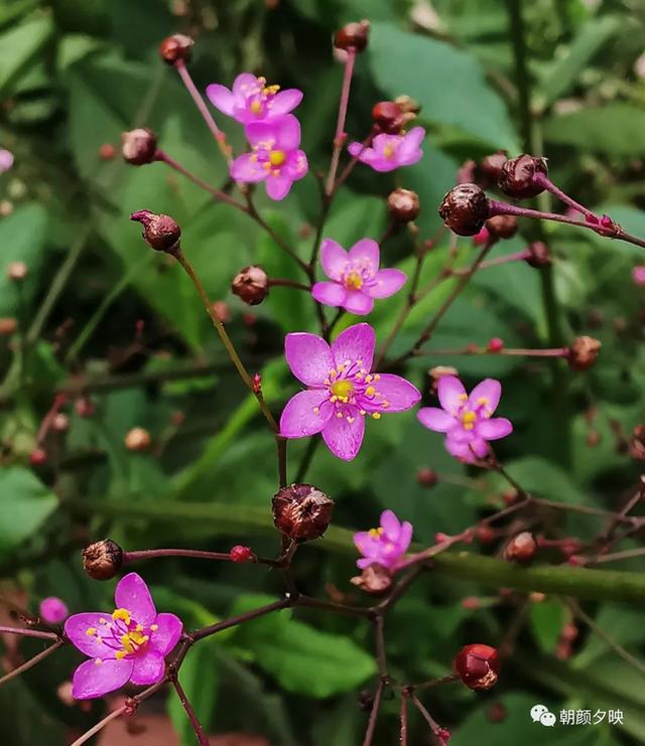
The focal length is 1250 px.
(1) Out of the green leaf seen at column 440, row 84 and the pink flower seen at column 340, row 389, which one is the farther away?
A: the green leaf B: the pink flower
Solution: A
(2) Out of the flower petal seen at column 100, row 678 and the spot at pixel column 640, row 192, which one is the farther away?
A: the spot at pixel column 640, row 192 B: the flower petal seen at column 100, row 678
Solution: A
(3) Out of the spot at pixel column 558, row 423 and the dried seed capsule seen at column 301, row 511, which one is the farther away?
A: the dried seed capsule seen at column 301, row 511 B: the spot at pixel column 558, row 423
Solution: B
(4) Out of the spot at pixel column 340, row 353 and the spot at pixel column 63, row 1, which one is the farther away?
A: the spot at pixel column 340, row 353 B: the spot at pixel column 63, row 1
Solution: B
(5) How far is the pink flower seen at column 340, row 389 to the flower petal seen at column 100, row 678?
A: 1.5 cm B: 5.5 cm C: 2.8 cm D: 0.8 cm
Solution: C
